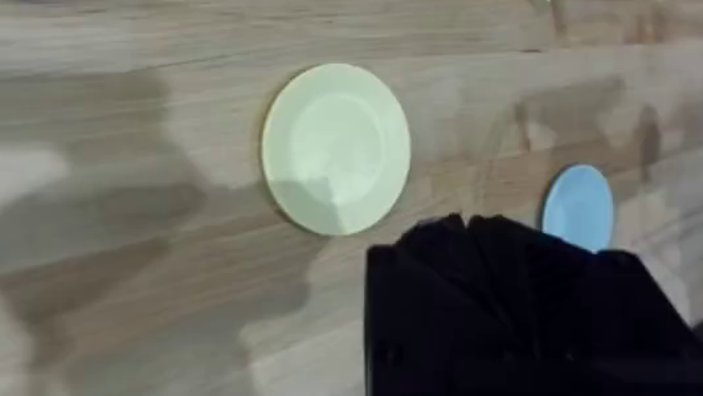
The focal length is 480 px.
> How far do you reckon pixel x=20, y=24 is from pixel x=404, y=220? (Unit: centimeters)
26.2 centimeters
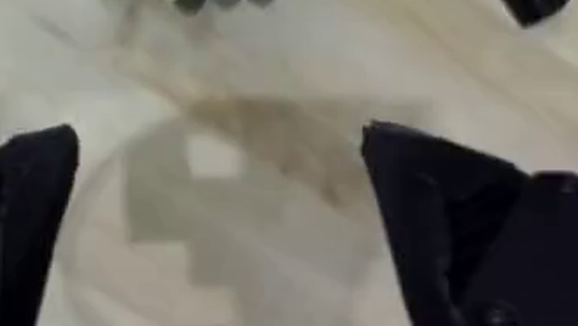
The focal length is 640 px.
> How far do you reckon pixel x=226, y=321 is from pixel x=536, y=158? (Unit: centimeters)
25.0 centimeters
